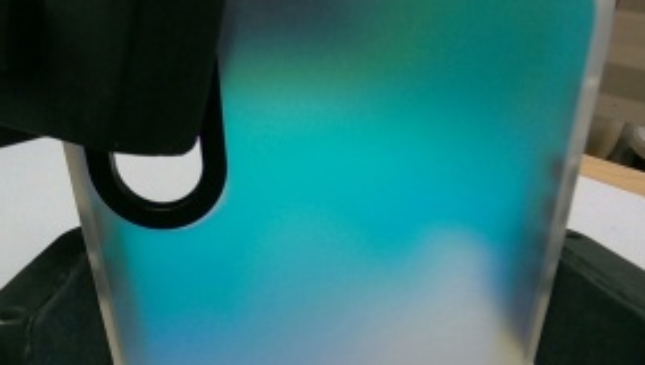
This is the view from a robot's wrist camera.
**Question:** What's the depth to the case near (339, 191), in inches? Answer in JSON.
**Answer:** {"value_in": 2.7}

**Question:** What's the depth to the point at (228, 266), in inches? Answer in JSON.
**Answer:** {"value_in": 2.8}

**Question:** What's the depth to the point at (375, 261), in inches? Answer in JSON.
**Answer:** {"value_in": 2.9}

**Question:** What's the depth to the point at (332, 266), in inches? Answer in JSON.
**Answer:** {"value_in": 2.9}

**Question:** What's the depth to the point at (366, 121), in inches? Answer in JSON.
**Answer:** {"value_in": 2.5}

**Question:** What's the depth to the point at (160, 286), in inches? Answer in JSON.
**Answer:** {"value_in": 2.8}

